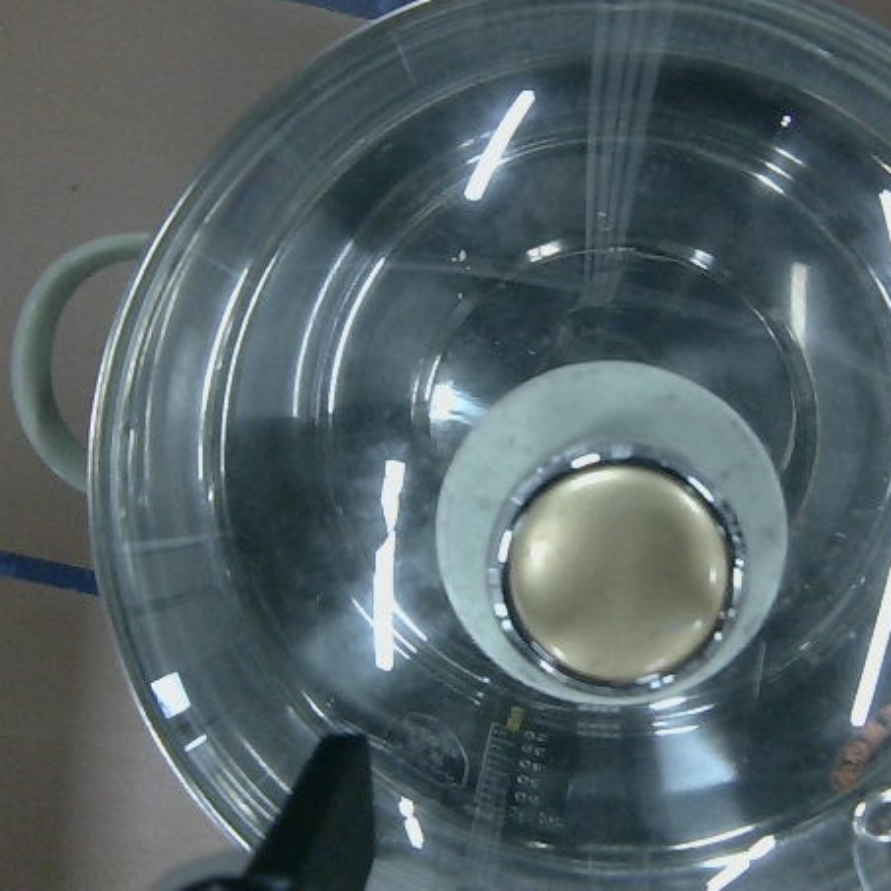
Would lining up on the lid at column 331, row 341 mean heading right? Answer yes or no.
no
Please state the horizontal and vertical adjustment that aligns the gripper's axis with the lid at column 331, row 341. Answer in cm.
left 7.5 centimetres / up 6.9 centimetres
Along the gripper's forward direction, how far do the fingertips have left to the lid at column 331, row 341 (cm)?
about 8.8 centimetres
